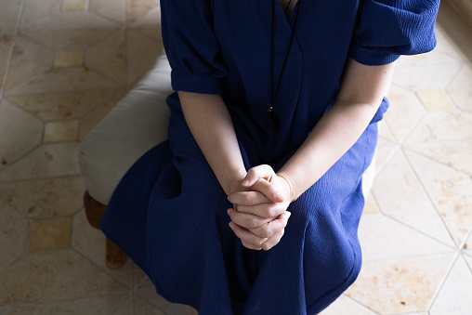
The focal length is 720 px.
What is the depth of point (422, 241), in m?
1.50
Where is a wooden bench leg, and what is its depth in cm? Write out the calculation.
Position in the image: (95, 222)
Edge pixels: (85, 190), (120, 268)
Size in pixels = √((120 − 85)² + (268 − 190)²) = 85 px
Actual size ≈ 16.2 cm
Depth = focal length × actual size / size in pixels = 720 × 16.2 / 85 = 137.2 cm
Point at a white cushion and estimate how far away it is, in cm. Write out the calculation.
Position in the image: (135, 134)
Edge pixels: (85, 139), (374, 164)
Size in pixels = √((374 − 85)² + (164 − 139)²) = 290 px
Actual size ≈ 52.5 cm
Depth = focal length × actual size / size in pixels = 720 × 52.5 / 290 = 130.3 cm
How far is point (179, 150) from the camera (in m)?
1.23
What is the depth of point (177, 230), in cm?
117.4
